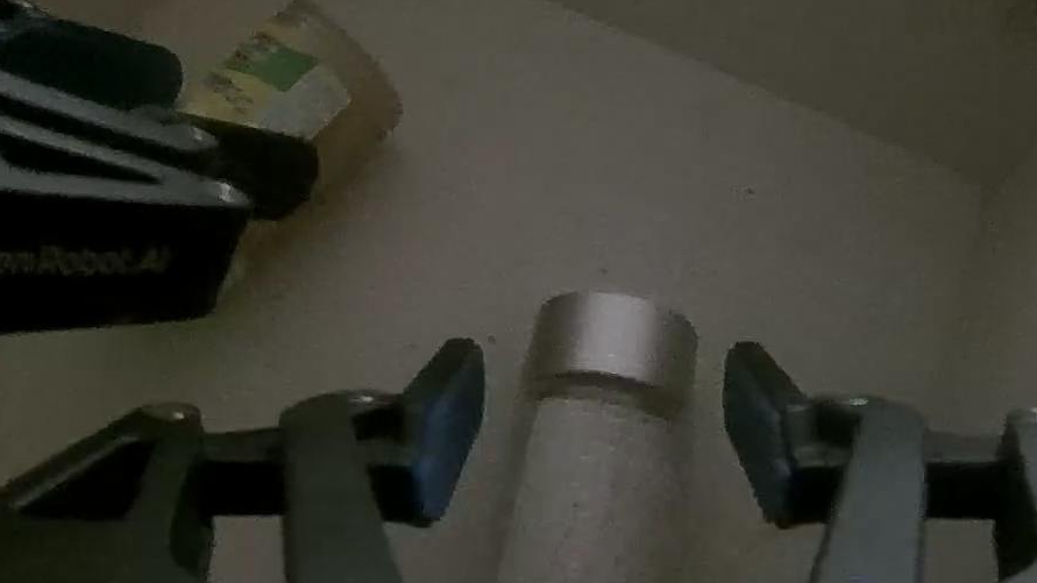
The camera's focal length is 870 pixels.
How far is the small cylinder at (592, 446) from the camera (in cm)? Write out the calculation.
Real size ≈ 3.5 cm
Endpoints: (524, 438), (686, 458)
Size in the image = sqrt((686 - 524)^2 + (458 - 438)^2) = 163 px
Distance from the camera = focal length * real size / size in the image = 870 * 3.5 / 163 = 18.7 cm
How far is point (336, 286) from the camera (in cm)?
22.2
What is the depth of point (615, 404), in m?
0.178
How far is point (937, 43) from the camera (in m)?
0.213
